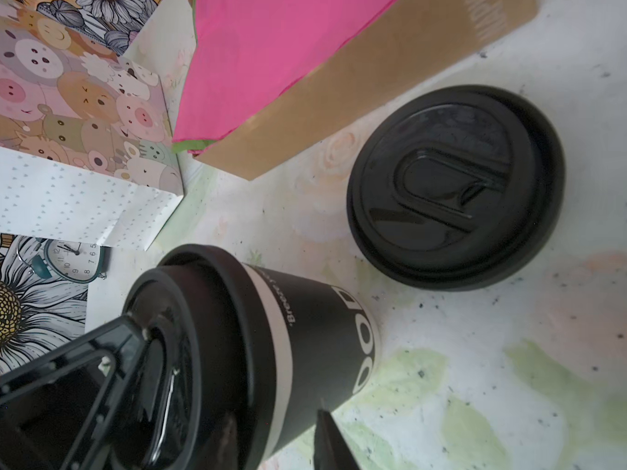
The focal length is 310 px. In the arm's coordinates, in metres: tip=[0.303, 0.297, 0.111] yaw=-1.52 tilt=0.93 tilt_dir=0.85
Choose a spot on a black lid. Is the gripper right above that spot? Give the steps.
Black lid: at (457, 181)
Spot straight below the gripper: (411, 366)
Error right in the picture ~ 0.036 m
Error up in the picture ~ 0.082 m
Picture right, in the arm's axes = (cos(yaw), sin(yaw)) = (cos(-1.52), sin(-1.52)) = (0.051, -0.999)
Picture up, in the arm's axes = (-sin(yaw), cos(yaw)) = (0.999, 0.051)
Move = error right * picture right + error up * picture up = 0.036 * (0.051, -0.999) + 0.082 * (0.999, 0.051) = (0.084, -0.032) m
Target = tip + move = (0.303, 0.297) + (0.084, -0.032) = (0.387, 0.265) m
Length of the move = sqrt(0.084**2 + (-0.032)**2) = 0.090 m
Lined up (within 0.02 m)? 0.090 >= 0.02, so no
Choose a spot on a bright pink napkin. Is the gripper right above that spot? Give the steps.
Bright pink napkin: at (279, 14)
Spot straight below the gripper: (411, 366)
Error right in the picture ~ -0.061 m
Error up in the picture ~ 0.212 m
Picture right, in the arm's axes = (cos(yaw), sin(yaw)) = (cos(-1.52), sin(-1.52)) = (0.051, -0.999)
Picture up, in the arm's axes = (-sin(yaw), cos(yaw)) = (0.999, 0.051)
Move = error right * picture right + error up * picture up = -0.061 * (0.051, -0.999) + 0.212 * (0.999, 0.051) = (0.209, 0.072) m
Target = tip + move = (0.303, 0.297) + (0.209, 0.072) = (0.512, 0.369) m
Length of the move = sqrt(0.209**2 + 0.072**2) = 0.221 m
Lined up (within 0.02 m)? 0.221 >= 0.02, so no
